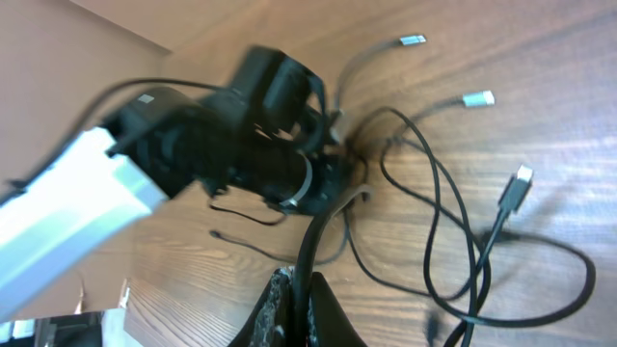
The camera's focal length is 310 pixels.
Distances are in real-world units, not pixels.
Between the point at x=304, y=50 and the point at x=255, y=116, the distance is 32.9 centimeters.
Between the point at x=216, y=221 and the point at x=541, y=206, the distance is 54.1 centimeters.
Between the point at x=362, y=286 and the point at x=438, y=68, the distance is 28.5 centimeters.
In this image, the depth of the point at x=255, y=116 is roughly 26.1 centimeters.
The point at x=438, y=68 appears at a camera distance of 37.5 centimeters.
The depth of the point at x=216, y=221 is 64.2 centimeters.
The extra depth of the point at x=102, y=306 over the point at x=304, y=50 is 32.5 centimeters.
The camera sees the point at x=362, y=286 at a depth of 39.6 centimeters.
